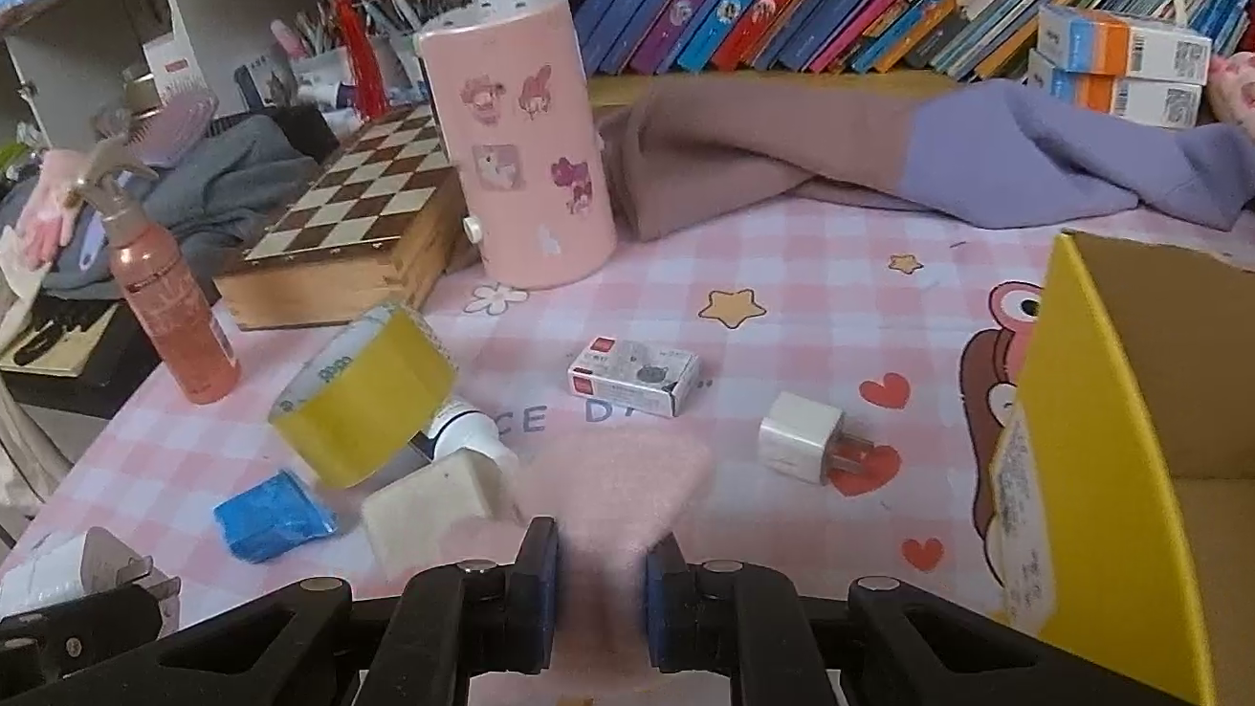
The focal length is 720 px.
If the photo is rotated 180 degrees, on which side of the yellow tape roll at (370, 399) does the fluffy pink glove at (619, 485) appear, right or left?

left

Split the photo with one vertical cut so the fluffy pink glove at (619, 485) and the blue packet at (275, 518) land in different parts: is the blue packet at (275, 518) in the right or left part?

left

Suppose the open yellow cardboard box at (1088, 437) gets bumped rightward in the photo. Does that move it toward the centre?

no

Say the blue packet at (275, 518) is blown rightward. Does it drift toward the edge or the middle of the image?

the middle

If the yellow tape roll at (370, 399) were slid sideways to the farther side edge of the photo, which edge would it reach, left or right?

right

